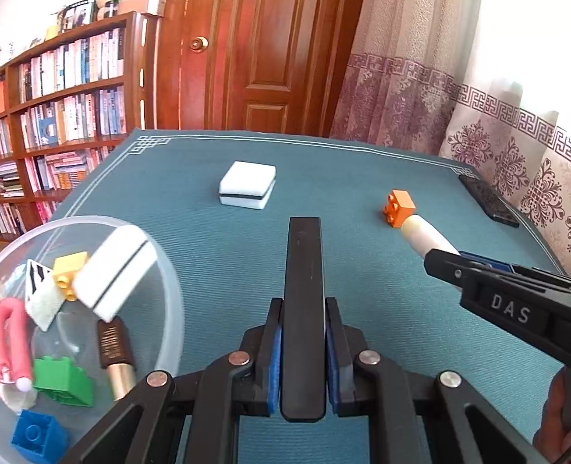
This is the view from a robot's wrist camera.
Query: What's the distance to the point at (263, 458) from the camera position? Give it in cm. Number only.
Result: 10.9
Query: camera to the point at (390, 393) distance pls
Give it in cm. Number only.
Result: 5.8
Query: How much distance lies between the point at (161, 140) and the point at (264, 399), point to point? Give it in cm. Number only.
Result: 48.5
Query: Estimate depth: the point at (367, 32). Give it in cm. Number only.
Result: 58.3
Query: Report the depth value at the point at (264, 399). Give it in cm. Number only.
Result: 6.4
